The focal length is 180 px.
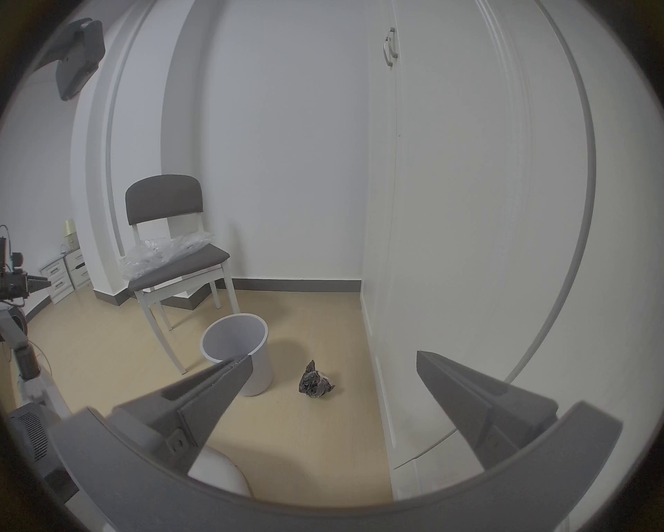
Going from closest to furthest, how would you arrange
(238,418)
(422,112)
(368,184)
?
1. (422,112)
2. (238,418)
3. (368,184)

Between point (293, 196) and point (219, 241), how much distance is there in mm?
600

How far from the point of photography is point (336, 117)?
2.595ft

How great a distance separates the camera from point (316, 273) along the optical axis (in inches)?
45.98

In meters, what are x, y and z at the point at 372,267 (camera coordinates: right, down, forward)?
(0.154, 0.002, 0.673)

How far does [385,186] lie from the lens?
1.583 ft

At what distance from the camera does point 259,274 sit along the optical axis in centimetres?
117.6

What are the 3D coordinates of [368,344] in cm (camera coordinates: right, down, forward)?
(16.9, 35.5, 77.9)

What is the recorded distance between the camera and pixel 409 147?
300mm

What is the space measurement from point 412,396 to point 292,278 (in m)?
1.011

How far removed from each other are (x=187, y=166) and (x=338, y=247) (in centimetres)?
109.0

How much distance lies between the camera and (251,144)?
2.772ft

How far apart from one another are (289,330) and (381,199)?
29.10 inches

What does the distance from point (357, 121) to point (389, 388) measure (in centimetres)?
117.2

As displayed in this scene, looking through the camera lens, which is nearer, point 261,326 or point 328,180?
point 261,326

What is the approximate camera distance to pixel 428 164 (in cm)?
24.3

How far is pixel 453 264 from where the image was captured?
0.671 ft

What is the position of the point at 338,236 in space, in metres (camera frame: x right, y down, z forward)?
(0.039, -0.184, 1.068)

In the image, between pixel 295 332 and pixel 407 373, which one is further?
pixel 295 332

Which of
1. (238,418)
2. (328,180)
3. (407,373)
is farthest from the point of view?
(328,180)

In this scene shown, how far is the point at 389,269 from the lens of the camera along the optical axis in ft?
1.502

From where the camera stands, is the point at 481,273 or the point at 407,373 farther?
the point at 407,373

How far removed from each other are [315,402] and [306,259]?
0.799m
